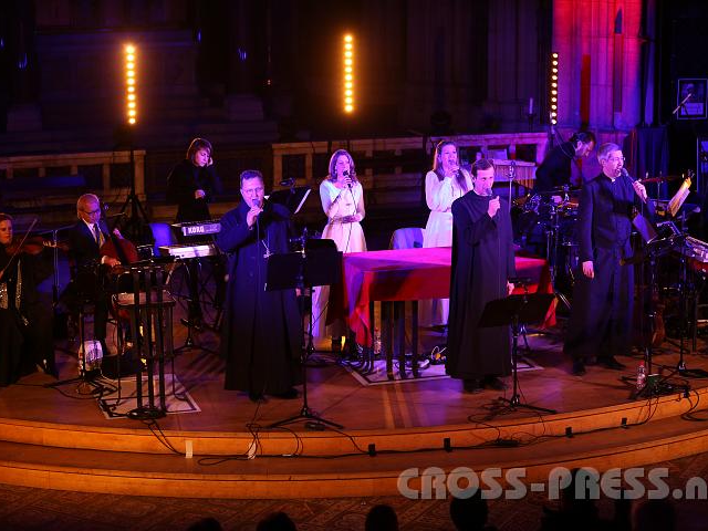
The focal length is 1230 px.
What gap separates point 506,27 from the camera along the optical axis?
2189cm

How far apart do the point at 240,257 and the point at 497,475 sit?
2523 millimetres

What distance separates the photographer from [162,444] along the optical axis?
8.77 meters

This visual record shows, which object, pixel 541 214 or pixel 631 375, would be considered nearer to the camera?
pixel 631 375

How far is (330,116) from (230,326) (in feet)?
49.9

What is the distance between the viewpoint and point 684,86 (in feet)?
62.9

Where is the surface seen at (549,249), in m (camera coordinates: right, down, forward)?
(1.99, -0.16, 12.50)

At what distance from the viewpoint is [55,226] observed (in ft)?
51.4

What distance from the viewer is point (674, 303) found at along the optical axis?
39.2 ft

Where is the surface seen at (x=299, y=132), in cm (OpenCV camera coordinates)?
(-96, -235, 2167)

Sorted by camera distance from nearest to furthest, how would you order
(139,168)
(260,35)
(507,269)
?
(507,269) → (139,168) → (260,35)

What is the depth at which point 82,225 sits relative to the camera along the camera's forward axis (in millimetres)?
10507

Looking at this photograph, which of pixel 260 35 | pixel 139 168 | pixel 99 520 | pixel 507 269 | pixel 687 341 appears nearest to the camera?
pixel 99 520

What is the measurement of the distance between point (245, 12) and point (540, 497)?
47.3 ft

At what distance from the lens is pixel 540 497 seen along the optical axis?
8.34 metres

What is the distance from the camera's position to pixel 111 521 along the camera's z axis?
7985mm

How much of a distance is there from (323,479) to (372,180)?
9861 mm

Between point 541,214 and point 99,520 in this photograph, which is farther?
point 541,214

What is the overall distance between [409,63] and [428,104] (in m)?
1.19

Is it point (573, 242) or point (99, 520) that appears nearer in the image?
point (99, 520)

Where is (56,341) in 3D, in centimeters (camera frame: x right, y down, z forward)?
(-278, 71, 1155)

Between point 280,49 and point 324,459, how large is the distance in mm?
16462

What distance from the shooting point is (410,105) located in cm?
2475
